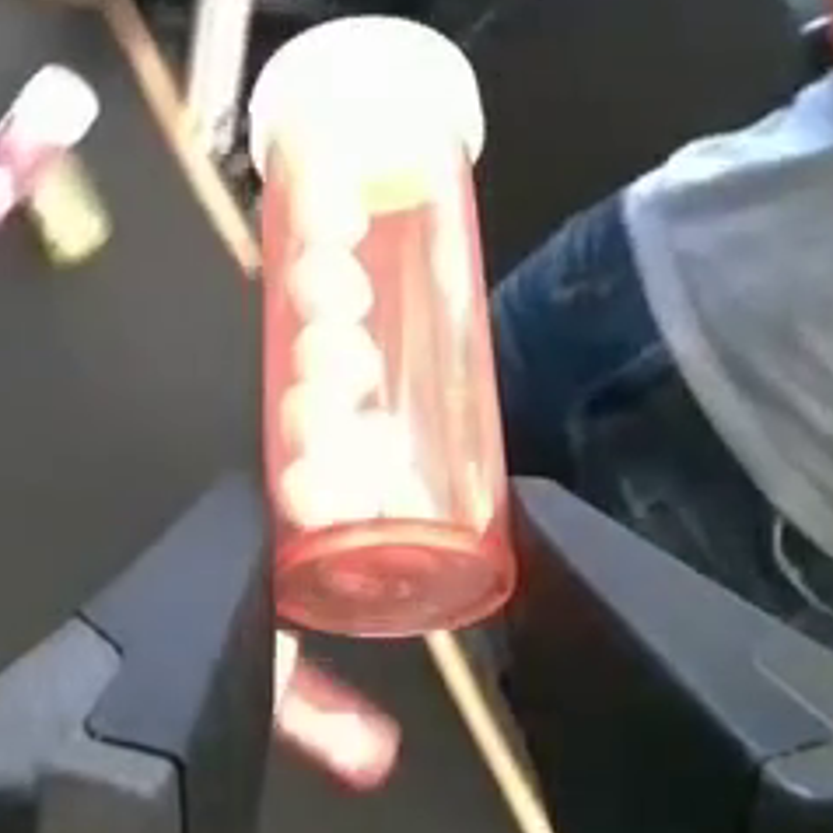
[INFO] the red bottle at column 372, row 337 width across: 0.02 m
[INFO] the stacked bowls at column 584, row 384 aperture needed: can't see any stacked bowls
